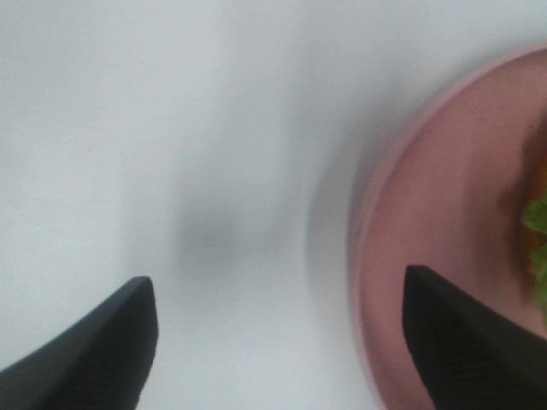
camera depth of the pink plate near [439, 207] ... 18.8 cm.
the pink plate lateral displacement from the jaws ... Right: 7.4 cm.
